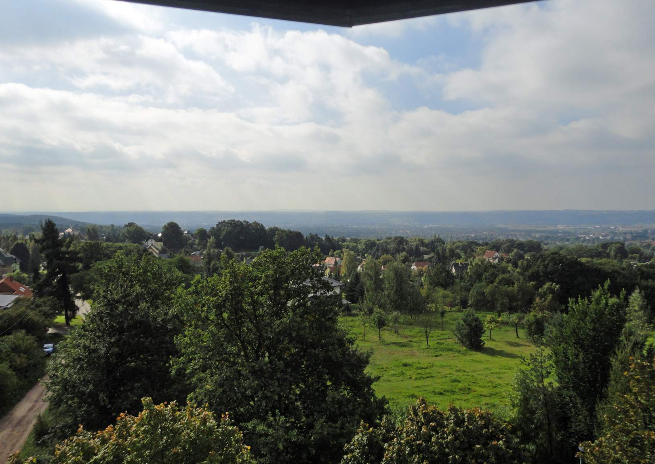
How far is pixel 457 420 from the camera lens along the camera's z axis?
6.54m

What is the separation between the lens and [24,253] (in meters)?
43.7

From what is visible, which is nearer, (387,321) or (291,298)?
(291,298)

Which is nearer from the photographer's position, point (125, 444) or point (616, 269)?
point (125, 444)

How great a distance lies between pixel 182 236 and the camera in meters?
77.5

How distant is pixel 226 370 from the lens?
8757mm

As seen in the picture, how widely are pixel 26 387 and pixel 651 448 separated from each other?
75.9ft

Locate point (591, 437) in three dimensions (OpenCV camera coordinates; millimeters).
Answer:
(8446, 6604, 11570)

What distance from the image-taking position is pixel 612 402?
9.87m

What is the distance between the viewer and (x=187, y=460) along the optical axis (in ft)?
15.7

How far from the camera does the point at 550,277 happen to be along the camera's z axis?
42067mm

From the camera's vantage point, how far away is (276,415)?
8323 millimetres

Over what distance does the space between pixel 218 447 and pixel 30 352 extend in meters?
19.4

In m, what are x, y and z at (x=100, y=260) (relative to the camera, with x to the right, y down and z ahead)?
(-25.89, 3.27, 40.98)

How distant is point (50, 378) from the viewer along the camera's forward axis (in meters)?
11.1

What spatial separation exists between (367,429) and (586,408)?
8783mm

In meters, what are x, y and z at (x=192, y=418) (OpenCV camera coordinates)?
(-1.98, 2.75, 5.29)

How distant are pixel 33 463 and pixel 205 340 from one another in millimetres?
5113

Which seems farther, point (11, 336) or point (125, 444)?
point (11, 336)

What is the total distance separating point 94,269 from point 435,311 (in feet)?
101

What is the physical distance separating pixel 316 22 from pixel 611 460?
994 centimetres

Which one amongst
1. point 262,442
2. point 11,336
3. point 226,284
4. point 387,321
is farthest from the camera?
point 387,321

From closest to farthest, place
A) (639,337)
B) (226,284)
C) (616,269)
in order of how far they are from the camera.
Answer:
(226,284), (639,337), (616,269)
